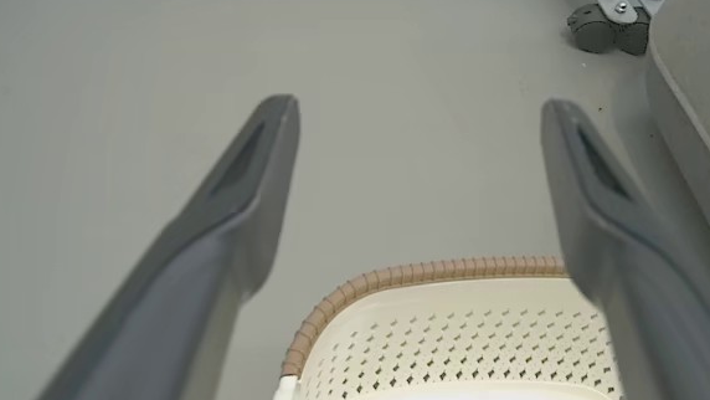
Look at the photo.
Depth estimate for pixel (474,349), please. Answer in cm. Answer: 45.2 centimeters
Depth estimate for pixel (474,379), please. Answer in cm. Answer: 47.7 centimeters
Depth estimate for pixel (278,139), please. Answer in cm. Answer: 9.7 centimeters
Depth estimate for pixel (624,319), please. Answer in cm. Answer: 7.2 centimeters
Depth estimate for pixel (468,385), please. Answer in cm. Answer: 47.9 centimeters
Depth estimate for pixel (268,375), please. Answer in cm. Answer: 48.3 centimeters
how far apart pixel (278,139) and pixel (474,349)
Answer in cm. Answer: 38.6 centimeters
